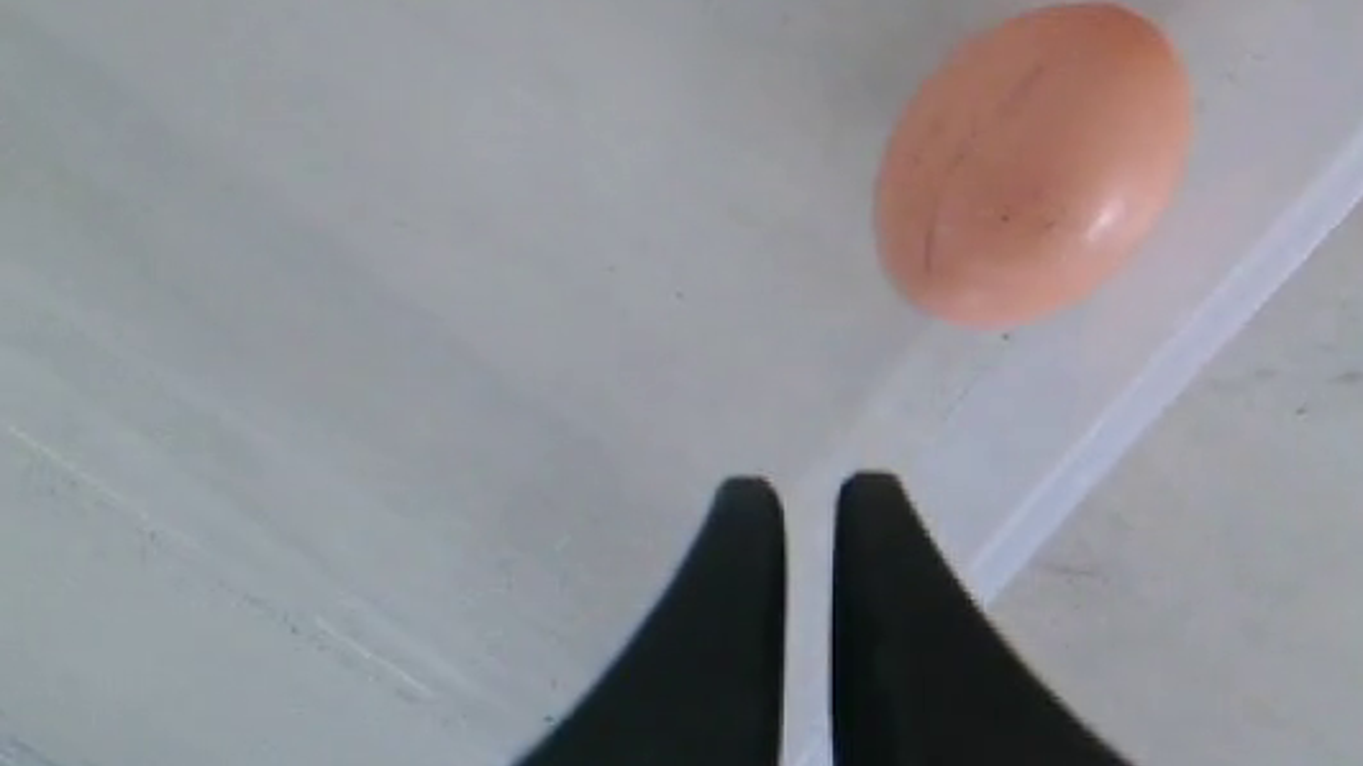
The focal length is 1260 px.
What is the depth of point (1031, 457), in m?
0.247
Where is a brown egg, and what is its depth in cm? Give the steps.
Location: (1033, 162)
Endpoints: (903, 293), (1162, 34)
Size in pixels = √((1162 - 903)² + (293 - 34)²) = 366 px
Actual size ≈ 5.6 cm
Distance from the camera = focal length · actual size / size in pixels = 1260 · 5.6 / 366 = 19.3 cm
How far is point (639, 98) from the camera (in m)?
0.237
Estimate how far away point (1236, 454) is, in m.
0.241
